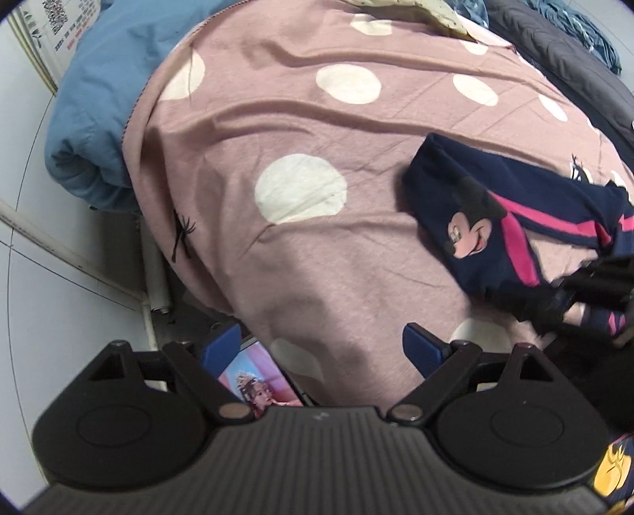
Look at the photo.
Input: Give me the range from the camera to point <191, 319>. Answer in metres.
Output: 0.833 m
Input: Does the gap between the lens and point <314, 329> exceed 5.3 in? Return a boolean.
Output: true
